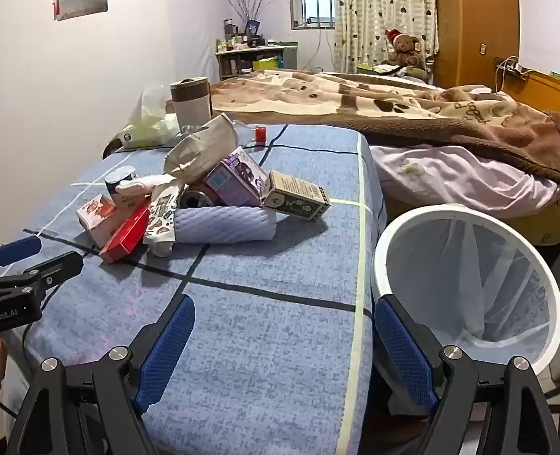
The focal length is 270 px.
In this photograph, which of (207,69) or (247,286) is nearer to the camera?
(247,286)

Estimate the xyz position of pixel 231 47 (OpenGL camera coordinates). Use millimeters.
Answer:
(-477, 1766, -2158)

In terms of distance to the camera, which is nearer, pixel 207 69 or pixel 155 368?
pixel 155 368

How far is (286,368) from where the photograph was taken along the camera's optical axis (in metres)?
0.171

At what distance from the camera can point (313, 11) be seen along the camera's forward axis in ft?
6.703

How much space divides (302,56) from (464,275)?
2.737m

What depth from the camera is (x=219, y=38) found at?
212.2cm

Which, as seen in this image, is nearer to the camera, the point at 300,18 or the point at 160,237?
the point at 160,237

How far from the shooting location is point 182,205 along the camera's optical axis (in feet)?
0.964

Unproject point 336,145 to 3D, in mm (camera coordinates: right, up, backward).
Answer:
(102, 150, -464)

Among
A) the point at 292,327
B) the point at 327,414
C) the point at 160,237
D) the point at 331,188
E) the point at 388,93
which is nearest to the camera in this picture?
the point at 327,414

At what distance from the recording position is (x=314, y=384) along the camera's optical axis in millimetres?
159

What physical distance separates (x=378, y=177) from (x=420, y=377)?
0.589 metres

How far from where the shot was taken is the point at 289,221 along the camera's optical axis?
0.983ft

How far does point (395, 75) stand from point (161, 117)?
2.162 m

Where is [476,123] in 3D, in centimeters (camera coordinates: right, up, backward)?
(57.4, 30.6, -58.4)

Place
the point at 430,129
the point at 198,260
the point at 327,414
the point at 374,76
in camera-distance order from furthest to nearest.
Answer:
the point at 374,76 > the point at 430,129 > the point at 198,260 > the point at 327,414

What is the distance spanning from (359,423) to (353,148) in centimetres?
42.1

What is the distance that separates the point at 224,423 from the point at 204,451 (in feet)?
0.084

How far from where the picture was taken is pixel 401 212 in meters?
0.621

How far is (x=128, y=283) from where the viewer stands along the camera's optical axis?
0.237m

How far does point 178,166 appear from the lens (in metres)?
0.272

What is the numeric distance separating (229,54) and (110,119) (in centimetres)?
145.7
